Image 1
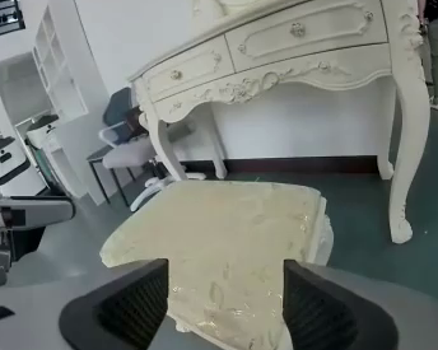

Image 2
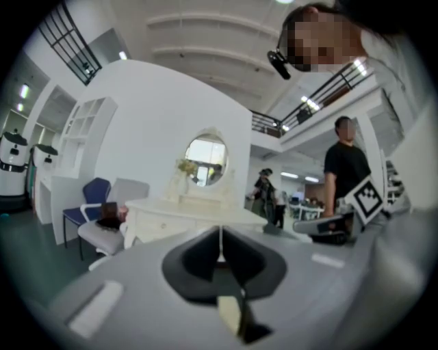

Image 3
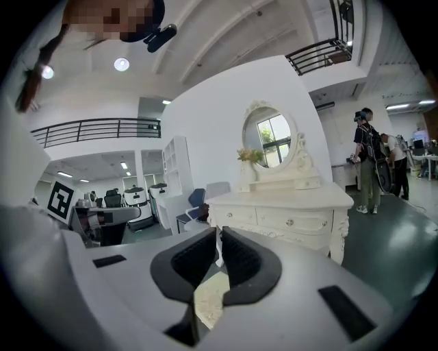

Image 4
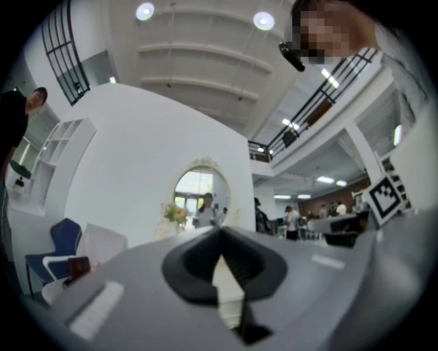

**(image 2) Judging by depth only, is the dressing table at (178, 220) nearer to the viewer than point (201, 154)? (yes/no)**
yes

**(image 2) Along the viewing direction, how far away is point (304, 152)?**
I'd estimate 301.2 centimetres.

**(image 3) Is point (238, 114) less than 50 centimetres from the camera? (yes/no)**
no

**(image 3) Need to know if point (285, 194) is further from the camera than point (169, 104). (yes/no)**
no

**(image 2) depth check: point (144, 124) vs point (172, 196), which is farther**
That would be point (144, 124).

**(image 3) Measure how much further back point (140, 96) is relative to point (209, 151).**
138.1 centimetres more distance.

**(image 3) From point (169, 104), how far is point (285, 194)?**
Somewhere around 352.2 centimetres.

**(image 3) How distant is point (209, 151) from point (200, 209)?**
roughly 81.3 centimetres

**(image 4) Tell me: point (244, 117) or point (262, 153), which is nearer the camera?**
Pretty sure it's point (262, 153).

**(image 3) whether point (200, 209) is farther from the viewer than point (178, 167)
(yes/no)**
no

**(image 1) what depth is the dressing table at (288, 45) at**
Maybe 39.0 centimetres.

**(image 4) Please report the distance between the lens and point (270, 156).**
Somewhere near 342.0 centimetres.

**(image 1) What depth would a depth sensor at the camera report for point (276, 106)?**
It's 90.1 centimetres away.

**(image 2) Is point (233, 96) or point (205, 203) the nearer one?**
Point (205, 203) is in front.

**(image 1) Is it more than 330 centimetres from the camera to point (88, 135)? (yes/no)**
no

